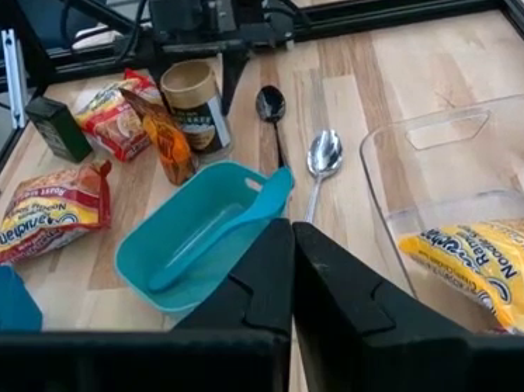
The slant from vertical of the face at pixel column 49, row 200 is 84 degrees.
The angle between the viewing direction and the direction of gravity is 41 degrees.
